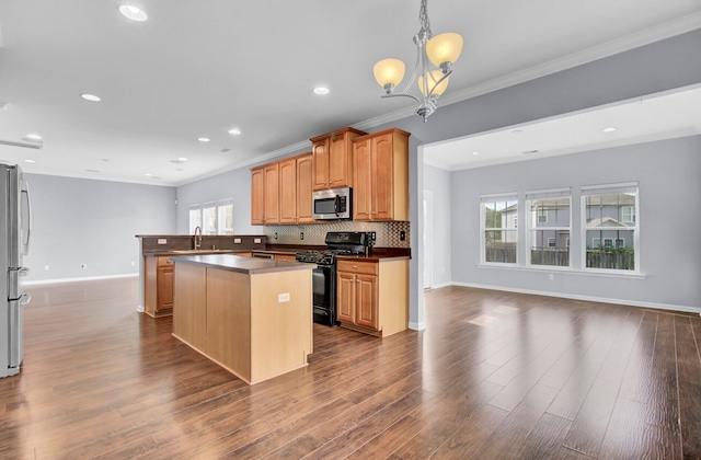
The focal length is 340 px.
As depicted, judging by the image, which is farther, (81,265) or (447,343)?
(81,265)

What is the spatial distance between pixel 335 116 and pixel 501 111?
2.12 metres

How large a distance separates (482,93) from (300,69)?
194 centimetres

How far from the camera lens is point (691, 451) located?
1.83 meters

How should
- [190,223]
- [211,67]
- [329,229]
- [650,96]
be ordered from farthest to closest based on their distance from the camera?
1. [190,223]
2. [329,229]
3. [211,67]
4. [650,96]

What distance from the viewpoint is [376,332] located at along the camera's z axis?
12.9ft

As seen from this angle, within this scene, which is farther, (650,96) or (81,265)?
(81,265)

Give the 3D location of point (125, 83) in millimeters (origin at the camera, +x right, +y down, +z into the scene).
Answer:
(-2381, -1547, 3588)

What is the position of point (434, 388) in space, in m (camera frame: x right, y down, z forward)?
(0.64, 1.20, 2.57)

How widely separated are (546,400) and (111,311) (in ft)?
18.8

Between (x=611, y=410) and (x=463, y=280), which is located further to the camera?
(x=463, y=280)

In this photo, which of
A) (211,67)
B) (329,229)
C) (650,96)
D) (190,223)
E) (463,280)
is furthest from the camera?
(190,223)

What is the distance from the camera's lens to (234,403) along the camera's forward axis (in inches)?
91.7

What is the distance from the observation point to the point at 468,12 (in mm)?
2426

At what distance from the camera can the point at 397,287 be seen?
414 cm

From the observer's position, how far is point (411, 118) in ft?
14.2

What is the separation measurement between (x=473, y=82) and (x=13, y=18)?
3.90 m

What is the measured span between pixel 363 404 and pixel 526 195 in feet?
19.3

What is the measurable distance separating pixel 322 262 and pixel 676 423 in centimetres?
343

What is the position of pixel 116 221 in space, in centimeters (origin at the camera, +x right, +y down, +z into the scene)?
(-656, -23, 951)

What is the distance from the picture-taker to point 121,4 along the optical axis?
7.64 ft

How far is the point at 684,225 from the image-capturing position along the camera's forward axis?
516 cm

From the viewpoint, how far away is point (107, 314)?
4.93 meters
